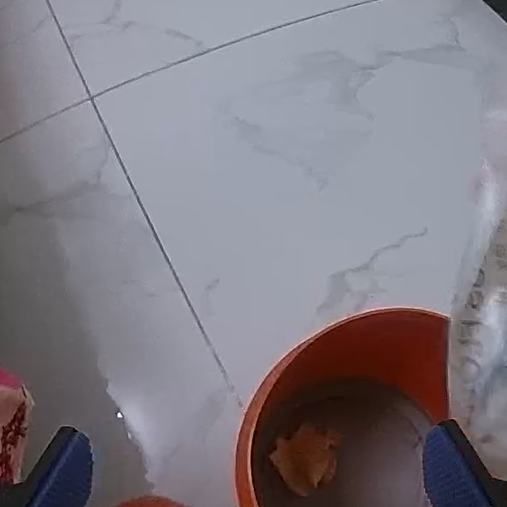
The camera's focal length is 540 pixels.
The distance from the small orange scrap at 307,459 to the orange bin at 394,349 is 160 millimetres.
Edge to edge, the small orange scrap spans 75 millimetres.
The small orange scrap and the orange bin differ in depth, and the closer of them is the orange bin.
